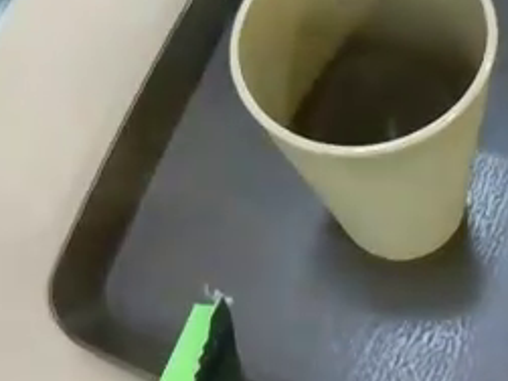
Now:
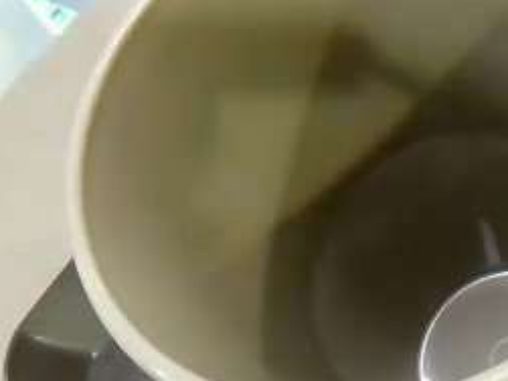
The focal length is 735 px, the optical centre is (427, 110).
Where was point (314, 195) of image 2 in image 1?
[287, 95]
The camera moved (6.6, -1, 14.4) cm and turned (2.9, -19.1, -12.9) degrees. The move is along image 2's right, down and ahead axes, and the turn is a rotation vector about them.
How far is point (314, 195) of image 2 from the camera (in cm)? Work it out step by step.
Match in image 1: (287, 95)
Lens distortion: small
Corrected for the turn = (287, 95) rotated by (-2.9, 19.1, 12.9) degrees = (535, 129)
Shift in x = 535 − 314 = 221 px
Pixels from centre = 535 − 427 = 108 px
Depth = (focal length × move right − pixels from centre × move ahead) ÷ shift = (735 × 6.6 − 108 × 14.4) ÷ 221 = (4851 − 1555.2) ÷ 221 = 3295.8 ÷ 221 = 14.9 cm
